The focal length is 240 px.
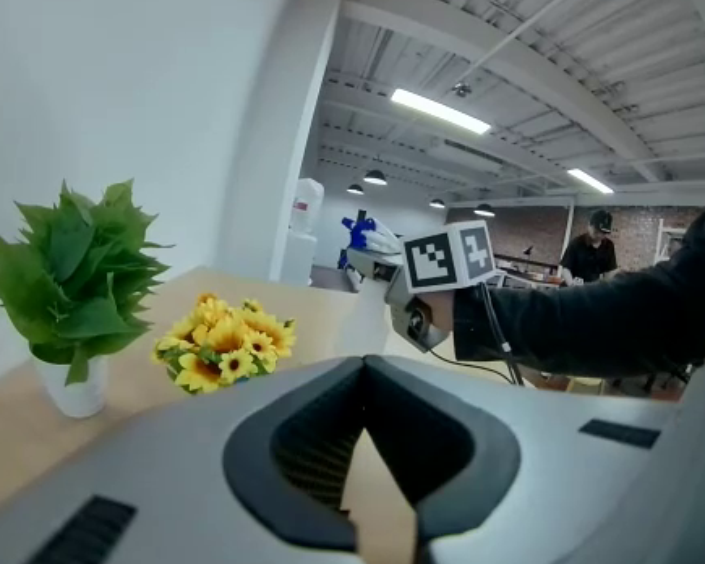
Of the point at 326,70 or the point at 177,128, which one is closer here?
the point at 177,128

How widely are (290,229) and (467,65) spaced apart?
2418 mm

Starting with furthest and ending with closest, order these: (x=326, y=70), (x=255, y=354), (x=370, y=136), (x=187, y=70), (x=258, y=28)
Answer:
1. (x=370, y=136)
2. (x=326, y=70)
3. (x=258, y=28)
4. (x=187, y=70)
5. (x=255, y=354)

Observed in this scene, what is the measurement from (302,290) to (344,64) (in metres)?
2.68

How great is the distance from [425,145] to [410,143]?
0.28 metres

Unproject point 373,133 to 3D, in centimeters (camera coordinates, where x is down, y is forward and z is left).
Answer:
(-251.7, 365.5, -34.3)

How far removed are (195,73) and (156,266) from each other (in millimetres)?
615

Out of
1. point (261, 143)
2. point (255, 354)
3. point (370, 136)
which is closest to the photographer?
point (255, 354)

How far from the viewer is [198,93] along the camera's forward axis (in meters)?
0.53

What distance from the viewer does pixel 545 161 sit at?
3125mm

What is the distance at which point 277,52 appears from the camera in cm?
90.6

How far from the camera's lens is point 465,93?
1.65m

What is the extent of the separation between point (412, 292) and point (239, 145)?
43.98 inches

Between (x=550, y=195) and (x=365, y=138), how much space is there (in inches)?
143.99

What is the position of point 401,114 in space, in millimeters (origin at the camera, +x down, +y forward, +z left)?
(-2323, 2850, -669)

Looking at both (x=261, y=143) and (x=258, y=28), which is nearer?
(x=258, y=28)

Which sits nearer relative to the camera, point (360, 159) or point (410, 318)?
point (410, 318)

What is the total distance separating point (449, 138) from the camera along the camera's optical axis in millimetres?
3033

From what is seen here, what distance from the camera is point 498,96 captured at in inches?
79.89

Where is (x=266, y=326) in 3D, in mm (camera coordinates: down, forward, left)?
(64, 338, 119)

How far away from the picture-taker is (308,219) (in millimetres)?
1829

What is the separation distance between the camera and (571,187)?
331.3 centimetres

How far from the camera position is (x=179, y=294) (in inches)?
25.53
